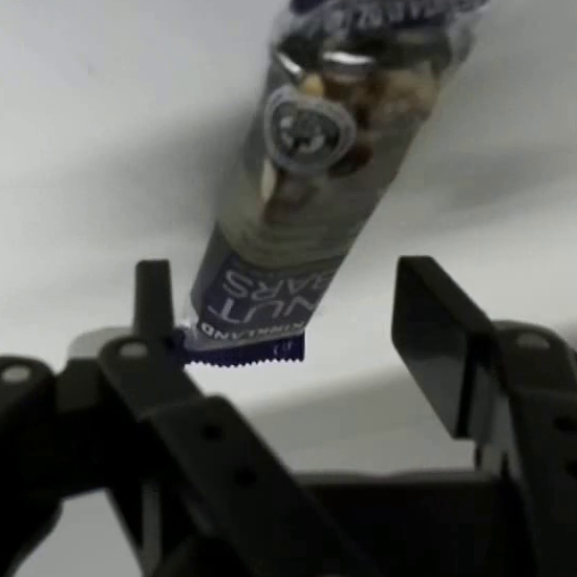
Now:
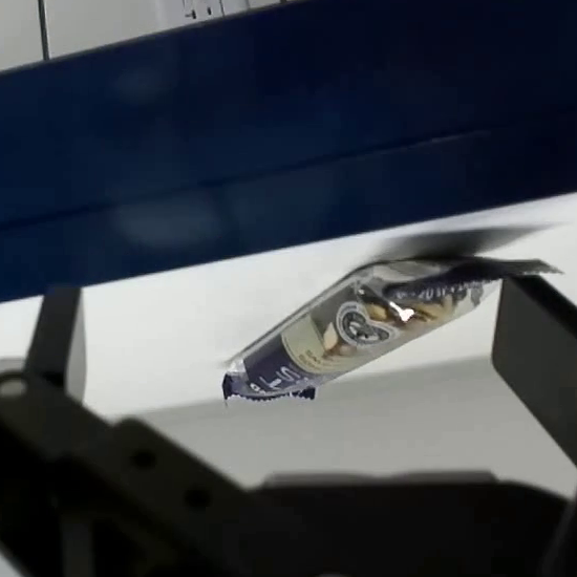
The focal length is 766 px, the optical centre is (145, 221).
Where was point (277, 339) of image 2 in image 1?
[217, 227]
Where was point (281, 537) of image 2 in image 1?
on the gripper
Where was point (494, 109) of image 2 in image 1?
out of view
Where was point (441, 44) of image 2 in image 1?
out of view
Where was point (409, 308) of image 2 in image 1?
[368, 59]
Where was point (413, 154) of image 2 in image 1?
out of view
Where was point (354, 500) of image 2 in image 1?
on the gripper
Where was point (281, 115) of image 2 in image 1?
out of view
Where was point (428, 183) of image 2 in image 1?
out of view
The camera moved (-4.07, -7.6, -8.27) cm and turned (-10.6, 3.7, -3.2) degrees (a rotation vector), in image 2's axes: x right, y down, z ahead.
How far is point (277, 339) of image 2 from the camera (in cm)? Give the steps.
In image 1: (217, 227)
Lens distortion: small
With the camera's turn undone = (217, 227) rotated by (10.6, -3.7, 3.2) degrees = (171, 87)
Disparity in y = 87 - 339 = -252 px
Pixels from centre = 87 - 221 = -134 px
Depth = (focal length × move down - pixels from centre × move ahead) / disparity = (766 × (-7.6) - (-134) × (-8.27)) / (-252) = (-5821.6 - 1108.18) / (-252) = -6929.78 / (-252) = 27.5 cm
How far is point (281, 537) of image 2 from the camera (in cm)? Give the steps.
In image 1: it moves with the camera, so can't triangulate
Estimated depth ≈ 7.7 cm
